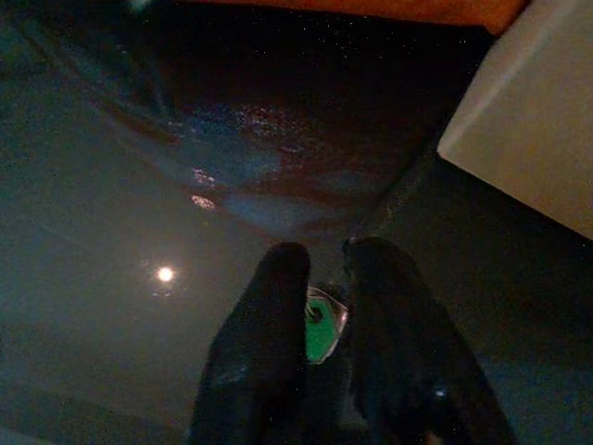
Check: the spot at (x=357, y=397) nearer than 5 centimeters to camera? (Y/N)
N.

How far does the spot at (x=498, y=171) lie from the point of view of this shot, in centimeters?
14.1 centimeters.

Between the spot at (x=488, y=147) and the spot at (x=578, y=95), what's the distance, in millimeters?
33 millimeters.

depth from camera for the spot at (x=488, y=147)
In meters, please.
0.134 meters.

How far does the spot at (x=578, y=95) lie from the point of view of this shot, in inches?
4.1 inches.

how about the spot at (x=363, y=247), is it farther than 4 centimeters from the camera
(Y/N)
Y.

